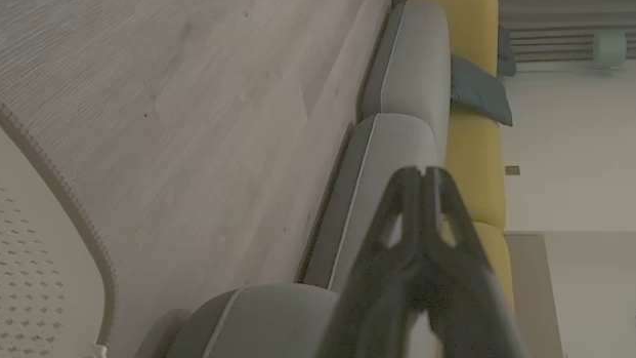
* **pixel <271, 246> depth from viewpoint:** 1.34 m
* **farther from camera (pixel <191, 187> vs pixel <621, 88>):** pixel <621, 88>
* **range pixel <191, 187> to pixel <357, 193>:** 0.79 m
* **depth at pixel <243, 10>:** 1.17 m
